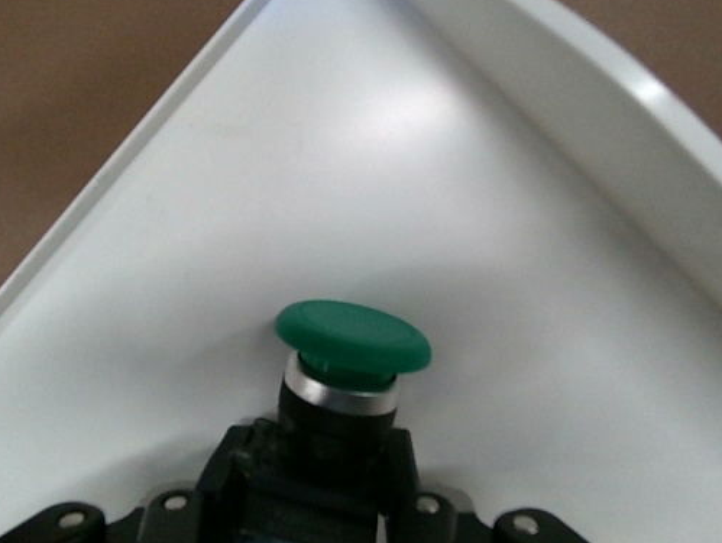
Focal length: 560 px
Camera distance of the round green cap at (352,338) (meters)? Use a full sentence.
Along the camera's viewing axis, the round green cap at (352,338) is 0.150 m out.
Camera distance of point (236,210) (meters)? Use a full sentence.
Along the camera's viewing axis, point (236,210) is 0.180 m out.
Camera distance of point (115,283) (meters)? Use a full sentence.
Along the camera's viewing axis, point (115,283) is 0.186 m out.
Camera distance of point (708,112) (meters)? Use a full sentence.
Along the camera's viewing axis, point (708,112) is 0.182 m out.
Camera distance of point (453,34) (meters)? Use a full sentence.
Along the camera's viewing axis, point (453,34) is 0.144 m out.
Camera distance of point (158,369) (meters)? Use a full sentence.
Along the camera's viewing axis, point (158,369) is 0.189 m out.
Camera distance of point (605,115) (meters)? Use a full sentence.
The camera is separated from point (605,115) by 0.134 m.
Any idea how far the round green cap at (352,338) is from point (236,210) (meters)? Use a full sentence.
The 3D distance between the round green cap at (352,338) and point (236,210) comes to 0.061 m.
